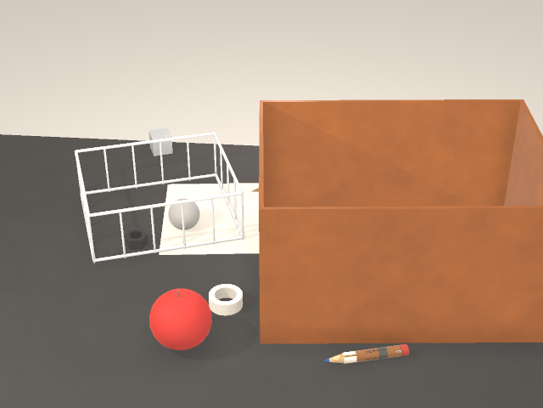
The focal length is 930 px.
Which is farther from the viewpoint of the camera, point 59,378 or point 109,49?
point 109,49

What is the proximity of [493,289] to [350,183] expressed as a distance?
337 mm

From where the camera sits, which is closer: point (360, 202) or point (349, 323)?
point (349, 323)

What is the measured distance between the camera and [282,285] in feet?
3.994

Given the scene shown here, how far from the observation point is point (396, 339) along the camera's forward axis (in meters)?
1.270

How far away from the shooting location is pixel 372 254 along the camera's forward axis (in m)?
1.192

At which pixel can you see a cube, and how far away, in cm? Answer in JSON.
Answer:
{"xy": [165, 145], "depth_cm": 170.0}

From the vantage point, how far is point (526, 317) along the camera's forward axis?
4.102 ft

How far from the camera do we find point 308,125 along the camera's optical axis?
1422 mm

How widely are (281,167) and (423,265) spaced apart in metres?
0.346

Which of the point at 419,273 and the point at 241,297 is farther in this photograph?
the point at 241,297

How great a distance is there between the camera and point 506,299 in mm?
1233

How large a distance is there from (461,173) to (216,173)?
0.431 m

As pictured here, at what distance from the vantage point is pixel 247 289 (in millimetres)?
1374

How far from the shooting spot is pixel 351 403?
46.41 inches

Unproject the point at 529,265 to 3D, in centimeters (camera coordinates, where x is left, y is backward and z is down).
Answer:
(-33.4, -120.3, 8.0)

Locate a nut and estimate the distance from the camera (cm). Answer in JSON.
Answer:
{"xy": [136, 239], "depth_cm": 145.2}

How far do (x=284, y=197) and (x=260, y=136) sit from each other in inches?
8.07

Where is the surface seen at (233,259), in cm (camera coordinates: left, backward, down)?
(5.8, -143.6, 8.6)
